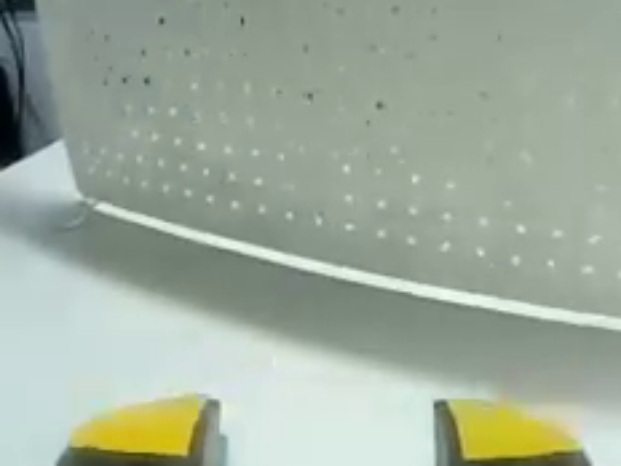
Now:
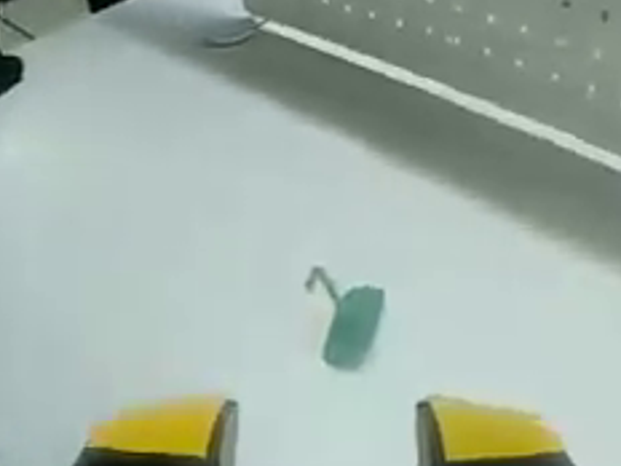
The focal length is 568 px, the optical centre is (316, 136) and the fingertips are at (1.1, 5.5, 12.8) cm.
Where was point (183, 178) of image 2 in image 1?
[51, 361]
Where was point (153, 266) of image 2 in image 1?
[42, 439]
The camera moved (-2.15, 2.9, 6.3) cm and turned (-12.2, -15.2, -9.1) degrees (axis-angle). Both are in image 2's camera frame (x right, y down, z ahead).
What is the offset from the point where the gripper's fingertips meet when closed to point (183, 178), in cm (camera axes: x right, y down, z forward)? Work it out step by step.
Match in image 1: (51, 361)
Lens distortion: too large to triangulate
Depth ≈ 36.1 cm
Right of the camera ≈ -8.7 cm
Down from the camera ≈ 2.7 cm
From the fingertips = (right, down, depth) − fingertips = (-8.7, 2.7, 36.1) − (1.1, 5.5, 12.8) = (-9.8, -2.8, 23.3) cm
Would closing now pinch that exact spot? no
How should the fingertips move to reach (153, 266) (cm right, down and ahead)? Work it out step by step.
Match in image 1: (42, 439)
Lens distortion: too large to triangulate
Depth ≈ 29.7 cm
Right of the camera ≈ -8.9 cm
Down from the camera ≈ 7.1 cm
From the fingertips = (right, down, depth) − fingertips = (-8.9, 7.1, 29.7) − (1.1, 5.5, 12.8) = (-10.0, 1.6, 16.9) cm
Would closing now pinch that exact spot? no
